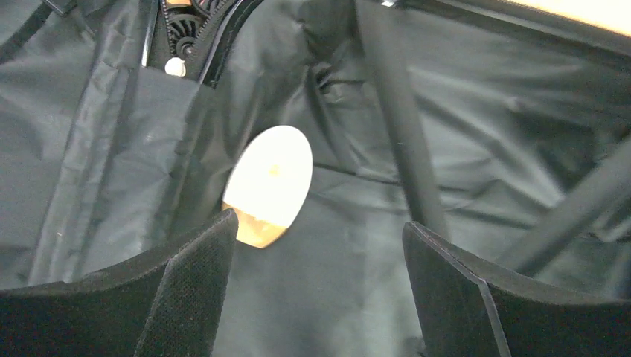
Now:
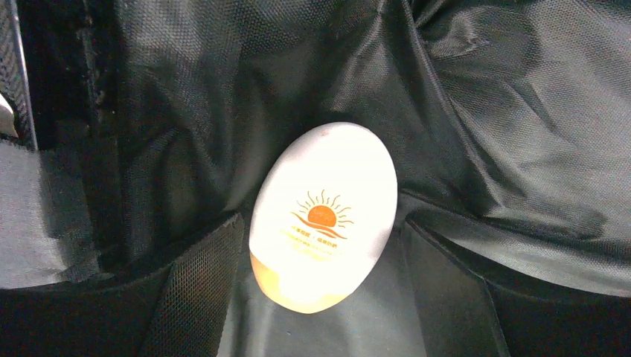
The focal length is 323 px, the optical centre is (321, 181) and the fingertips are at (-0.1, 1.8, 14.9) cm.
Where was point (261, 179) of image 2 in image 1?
[244, 148]
